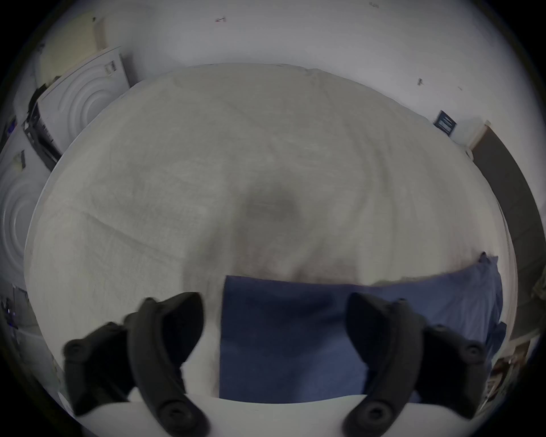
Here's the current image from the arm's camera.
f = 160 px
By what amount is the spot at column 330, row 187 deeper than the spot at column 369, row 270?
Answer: 3.5 centimetres.
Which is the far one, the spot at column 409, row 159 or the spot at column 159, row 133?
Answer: The spot at column 409, row 159.
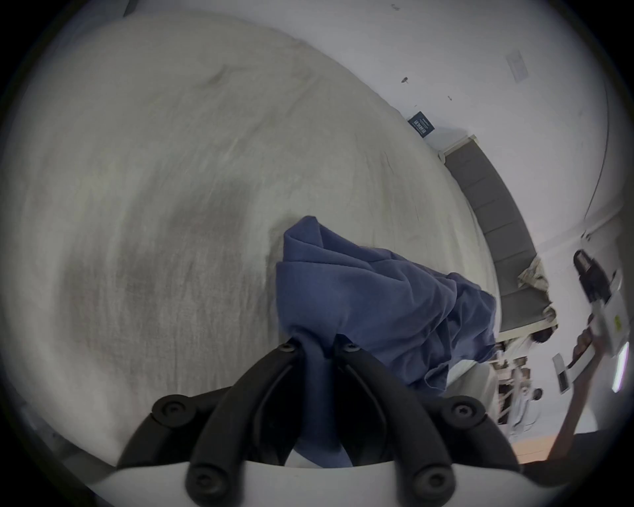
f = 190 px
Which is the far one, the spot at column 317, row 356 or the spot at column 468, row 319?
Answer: The spot at column 468, row 319.
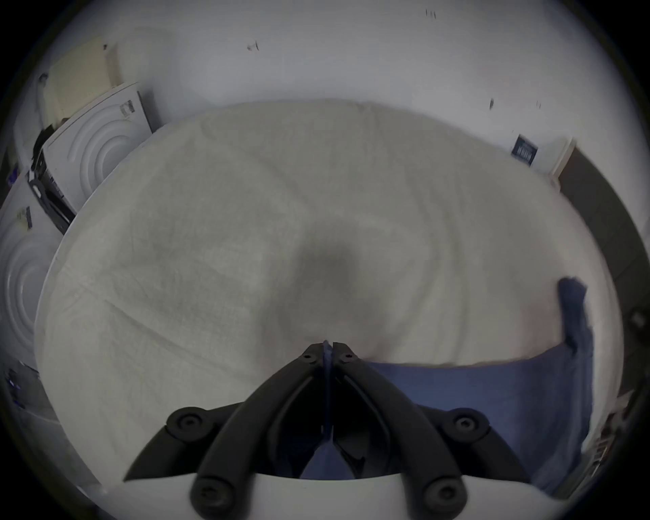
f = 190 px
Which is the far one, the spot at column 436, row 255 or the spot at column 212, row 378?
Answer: The spot at column 436, row 255.
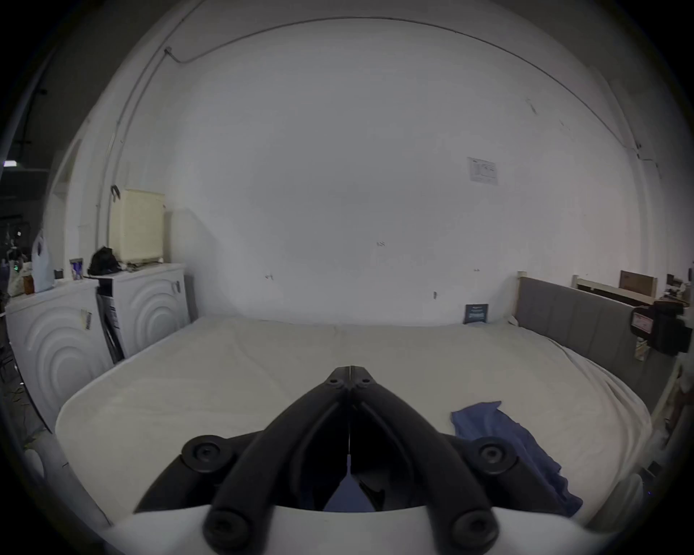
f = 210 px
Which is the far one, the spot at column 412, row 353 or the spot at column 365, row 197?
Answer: The spot at column 365, row 197.
